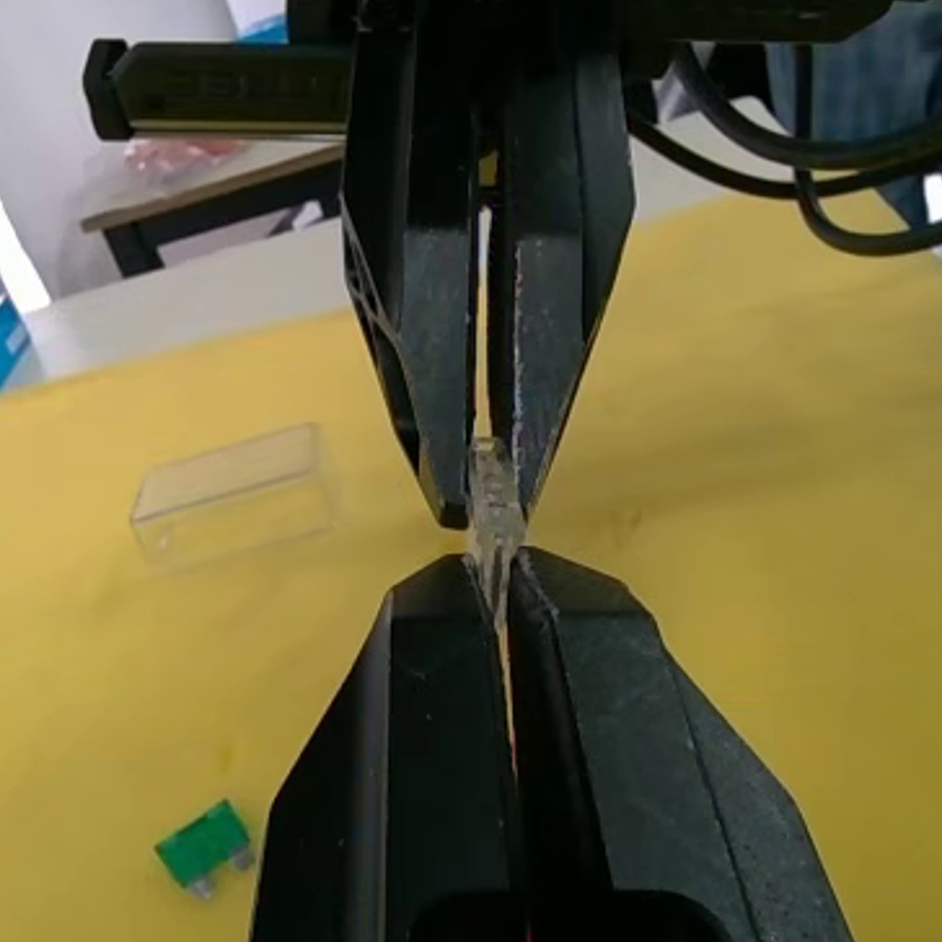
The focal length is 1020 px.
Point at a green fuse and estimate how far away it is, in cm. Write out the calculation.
Location: (205, 852)
Opposite edges: (170, 876), (245, 826)
Size in pixels = √((245 − 170)² + (876 − 826)²) = 90 px
Actual size ≈ 1.9 cm
Depth = focal length × actual size ÷ size in pixels = 1020 × 1.9 ÷ 90 = 21.5 cm
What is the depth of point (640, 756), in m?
0.066
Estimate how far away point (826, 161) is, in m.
0.185
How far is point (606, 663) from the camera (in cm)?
7.3
